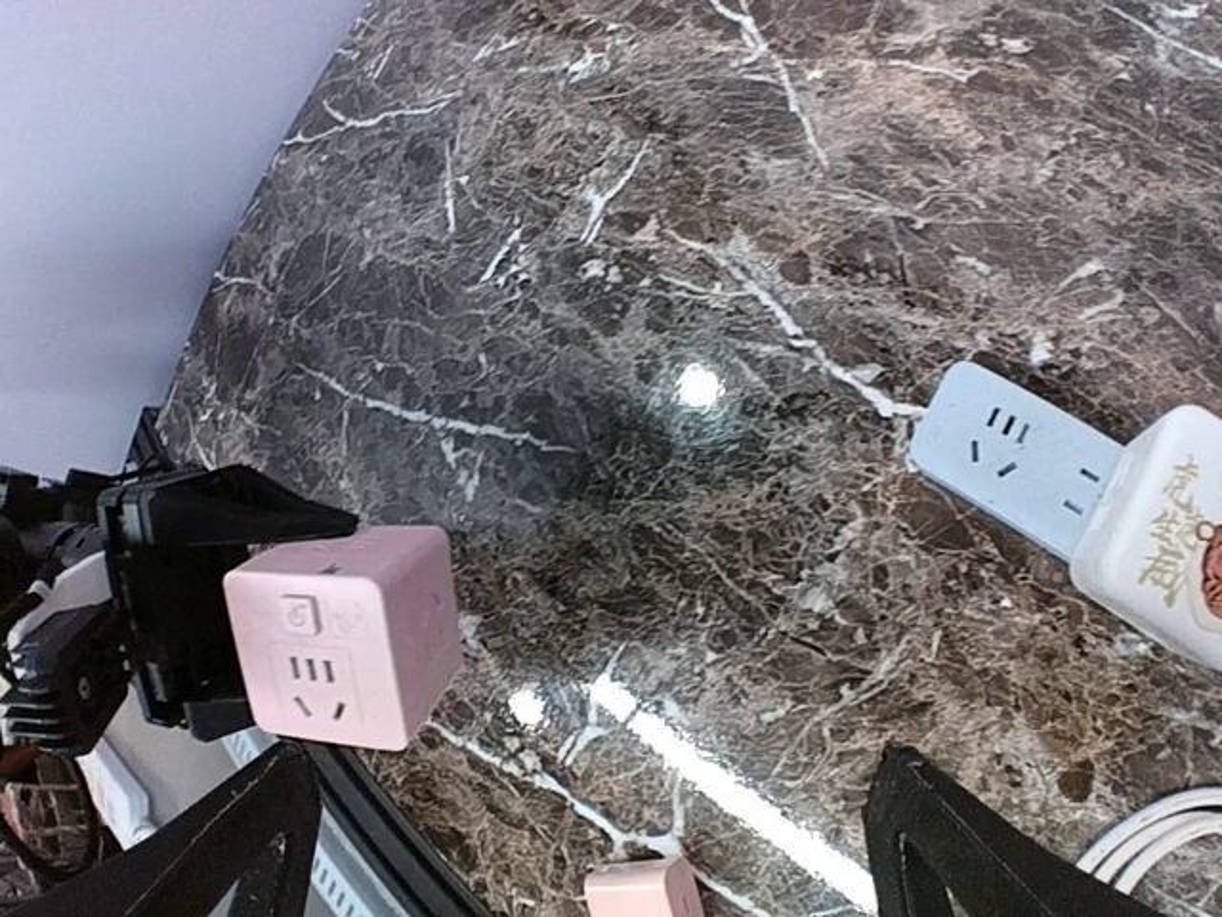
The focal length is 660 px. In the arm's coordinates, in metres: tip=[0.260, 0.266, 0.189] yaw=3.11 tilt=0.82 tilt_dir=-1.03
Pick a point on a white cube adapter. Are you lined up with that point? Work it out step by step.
White cube adapter: at (1131, 514)
Spot straight below the gripper: (821, 671)
Offset right in the image ≈ 0.106 m
Offset up in the image ≈ 0.044 m
Image right, in the arm's axes = (cos(yaw), sin(yaw)) = (cos(3.11), sin(3.11)) = (-1.000, 0.032)
Image up, in the arm's axes = (-sin(yaw), cos(yaw)) = (-0.032, -1.000)
Move = offset right * image right + offset up * image up = 0.106 * (-1.000, 0.032) + 0.044 * (-0.032, -1.000) = (-0.107, -0.041) m
New position = tip + move = (0.260, 0.266) + (-0.107, -0.041) = (0.153, 0.225) m
Distance to move = sqrt((-0.107)^2 + (-0.041)^2) = 0.115 m
Lined up (within 0.02 m)? 0.115 >= 0.02, so no
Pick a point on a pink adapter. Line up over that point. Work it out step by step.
Pink adapter: at (346, 621)
Spot straight below the gripper: (821, 671)
Offset right in the image ≈ -0.103 m
Offset up in the image ≈ 0.023 m
Image right, in the arm's axes = (cos(yaw), sin(yaw)) = (cos(3.11), sin(3.11)) = (-1.000, 0.032)
Image up, in the arm's axes = (-sin(yaw), cos(yaw)) = (-0.032, -1.000)
Move = offset right * image right + offset up * image up = -0.103 * (-1.000, 0.032) + 0.023 * (-0.032, -1.000) = (0.102, -0.026) m
New position = tip + move = (0.260, 0.266) + (0.102, -0.026) = (0.362, 0.240) m
Distance to move = sqrt(0.102^2 + (-0.026)^2) = 0.105 m
Lined up before moving (within 0.02 m)? 0.105 >= 0.02, so no
